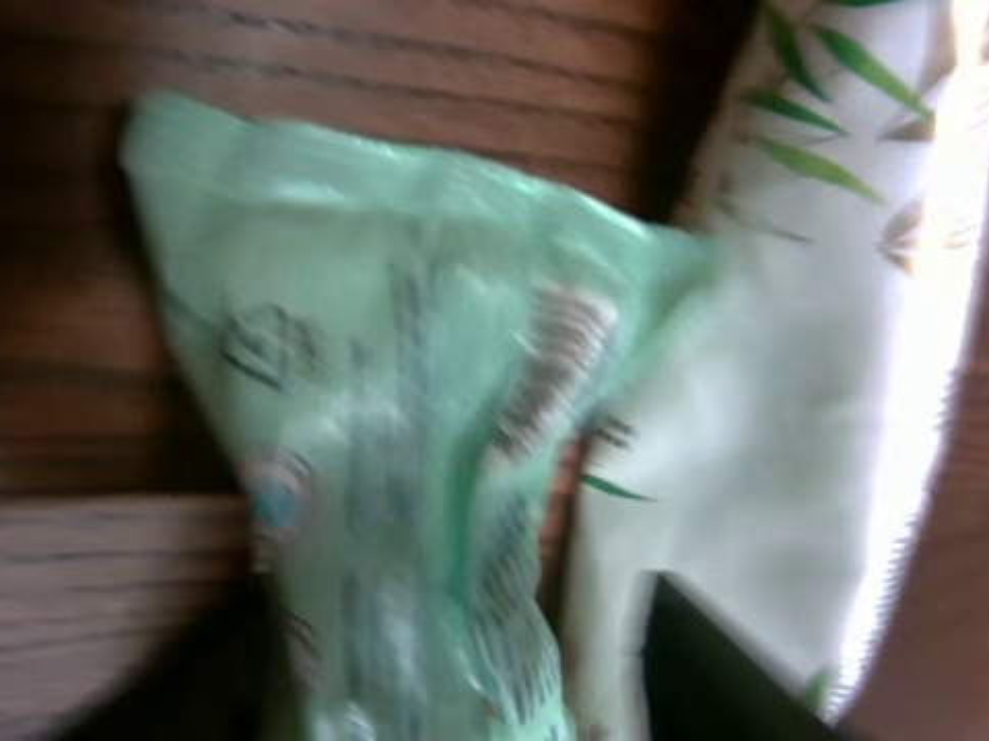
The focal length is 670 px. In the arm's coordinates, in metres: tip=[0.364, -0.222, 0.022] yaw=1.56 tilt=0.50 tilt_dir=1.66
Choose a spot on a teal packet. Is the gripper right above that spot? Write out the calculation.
Teal packet: pixel (417, 301)
Where the gripper would land: (359, 501)
Offset right in the picture ≈ 0.001 m
Offset up in the picture ≈ 0.044 m
Picture right, in the arm's axes = (cos(yaw), sin(yaw)) = (cos(1.56), sin(1.56)) = (0.011, 1.000)
Picture up, in the arm's axes = (-sin(yaw), cos(yaw)) = (-1.000, 0.011)
Move = offset right × picture right + offset up × picture up = 0.001 × (0.011, 1.000) + 0.044 × (-1.000, 0.011) = (-0.044, 0.001) m
Target = tip + move = (0.364, -0.222) + (-0.044, 0.001) = (0.320, -0.221) m
Distance to move = √((-0.044)² + 0.001²) = 0.044 m
Lined up (within 0.02 m)? 0.044 ≥ 0.02, so no
